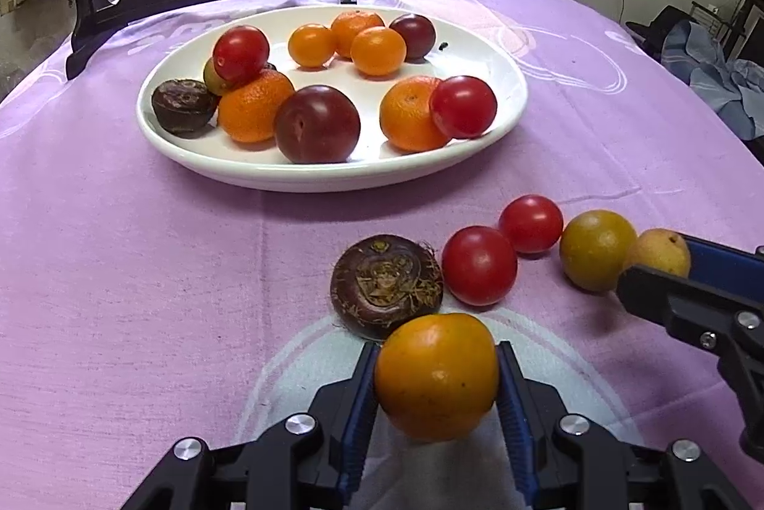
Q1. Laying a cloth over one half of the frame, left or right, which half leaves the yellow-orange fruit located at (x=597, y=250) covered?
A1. right

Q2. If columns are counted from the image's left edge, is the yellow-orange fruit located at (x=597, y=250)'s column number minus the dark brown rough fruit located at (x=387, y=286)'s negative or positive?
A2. positive

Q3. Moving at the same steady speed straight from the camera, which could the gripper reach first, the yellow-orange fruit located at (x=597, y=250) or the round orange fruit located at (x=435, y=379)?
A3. the round orange fruit

